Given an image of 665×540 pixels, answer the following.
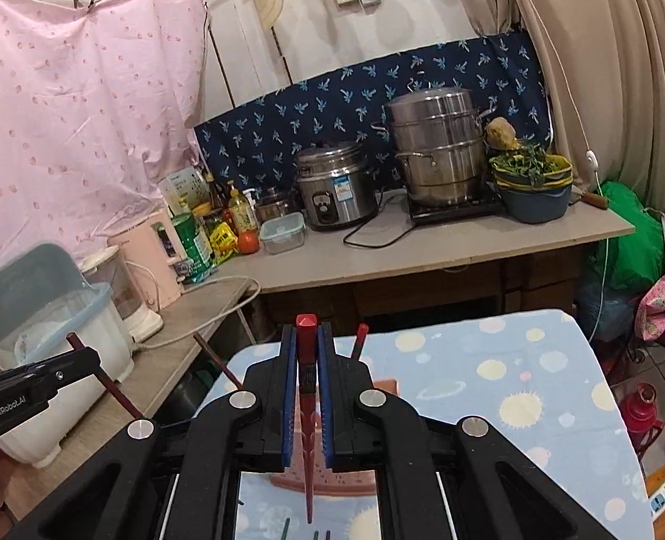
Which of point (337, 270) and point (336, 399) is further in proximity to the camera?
point (337, 270)

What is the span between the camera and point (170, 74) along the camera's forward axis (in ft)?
3.360

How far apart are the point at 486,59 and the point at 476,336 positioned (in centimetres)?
101.5

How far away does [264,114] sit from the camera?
1.189 m

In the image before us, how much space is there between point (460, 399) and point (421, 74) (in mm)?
1079

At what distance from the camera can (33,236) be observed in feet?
1.820

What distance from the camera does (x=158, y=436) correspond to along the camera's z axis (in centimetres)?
6.2

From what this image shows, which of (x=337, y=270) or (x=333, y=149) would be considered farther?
(x=333, y=149)

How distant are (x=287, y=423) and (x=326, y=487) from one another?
348mm

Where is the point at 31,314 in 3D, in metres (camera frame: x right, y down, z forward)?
(-0.689, 0.116, 0.518)

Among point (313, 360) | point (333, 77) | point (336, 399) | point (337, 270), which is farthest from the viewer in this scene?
point (333, 77)

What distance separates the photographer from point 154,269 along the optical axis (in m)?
0.785

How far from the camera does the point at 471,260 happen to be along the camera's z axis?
711mm

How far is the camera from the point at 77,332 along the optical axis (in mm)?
436

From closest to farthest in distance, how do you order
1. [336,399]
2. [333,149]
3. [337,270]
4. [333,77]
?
[336,399] → [337,270] → [333,149] → [333,77]

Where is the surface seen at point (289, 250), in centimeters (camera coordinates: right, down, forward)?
(-13.4, -6.1, 102.8)

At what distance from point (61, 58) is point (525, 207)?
1.417 metres

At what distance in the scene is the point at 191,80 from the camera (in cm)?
113.2

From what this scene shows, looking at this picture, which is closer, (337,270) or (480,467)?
(480,467)

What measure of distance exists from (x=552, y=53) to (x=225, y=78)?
4.360 ft

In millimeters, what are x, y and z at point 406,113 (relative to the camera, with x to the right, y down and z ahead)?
(208, -422, 810)

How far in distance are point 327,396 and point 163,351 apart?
65.5 centimetres

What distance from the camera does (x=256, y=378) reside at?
0.091 m
